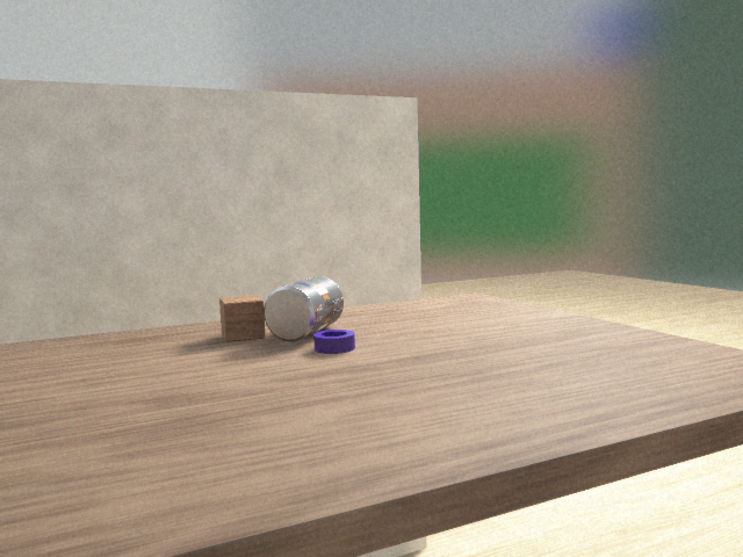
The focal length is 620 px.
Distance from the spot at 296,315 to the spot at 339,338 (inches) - 3 inches
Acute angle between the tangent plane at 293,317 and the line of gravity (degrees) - 0°
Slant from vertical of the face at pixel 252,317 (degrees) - 0°
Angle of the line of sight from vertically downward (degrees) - 83°
